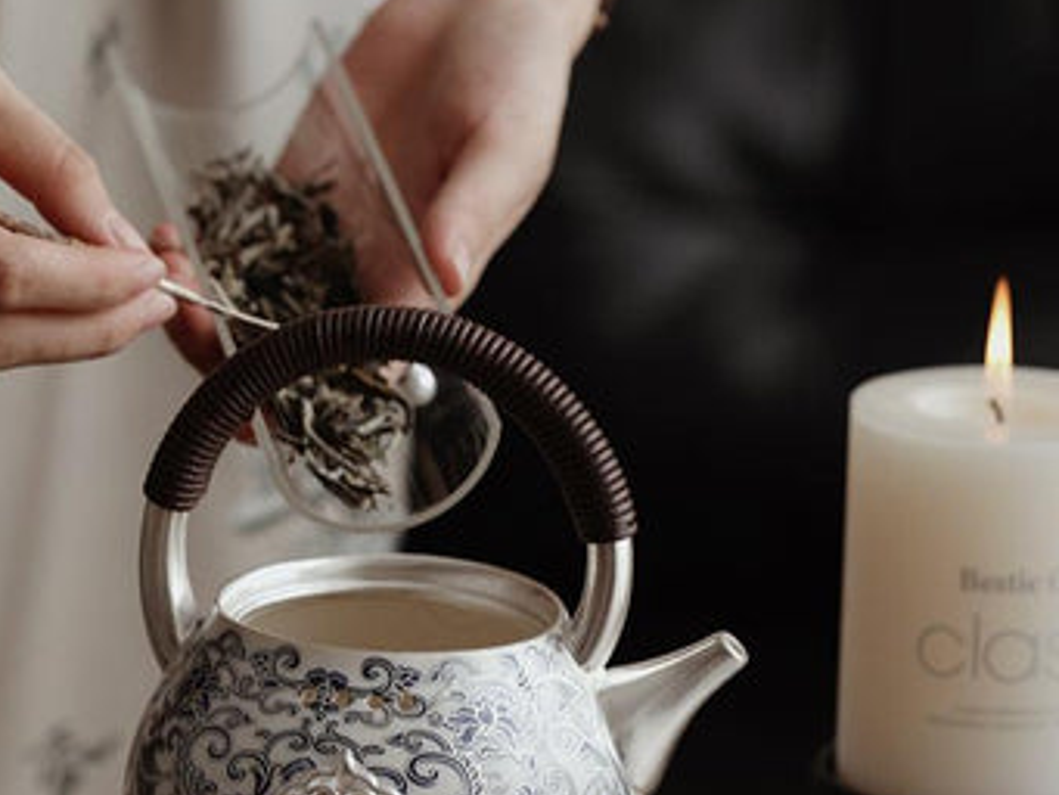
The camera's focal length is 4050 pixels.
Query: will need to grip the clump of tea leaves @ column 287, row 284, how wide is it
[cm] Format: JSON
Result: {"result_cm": 4.3}
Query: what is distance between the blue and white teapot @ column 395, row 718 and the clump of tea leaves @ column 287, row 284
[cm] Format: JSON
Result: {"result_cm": 33.0}
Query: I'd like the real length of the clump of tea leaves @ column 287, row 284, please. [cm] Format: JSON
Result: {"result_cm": 12.5}
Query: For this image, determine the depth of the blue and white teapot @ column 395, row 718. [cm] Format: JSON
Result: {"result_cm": 104.0}
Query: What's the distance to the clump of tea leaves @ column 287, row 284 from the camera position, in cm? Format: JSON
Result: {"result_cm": 133.8}
